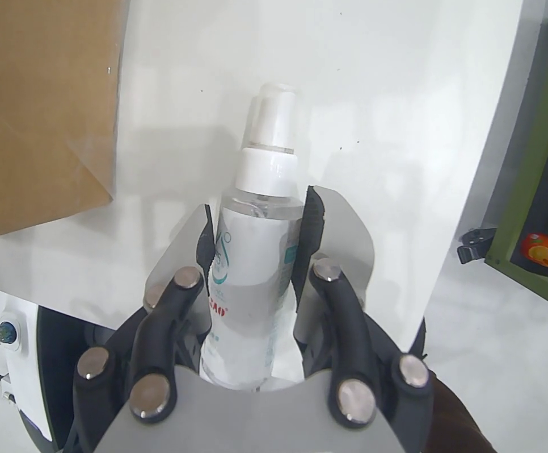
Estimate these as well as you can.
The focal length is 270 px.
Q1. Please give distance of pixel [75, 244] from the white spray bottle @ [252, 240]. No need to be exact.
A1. 133mm

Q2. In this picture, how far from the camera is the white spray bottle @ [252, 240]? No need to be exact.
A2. 109mm

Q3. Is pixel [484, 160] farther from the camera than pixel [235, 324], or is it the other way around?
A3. Pixel [484, 160]

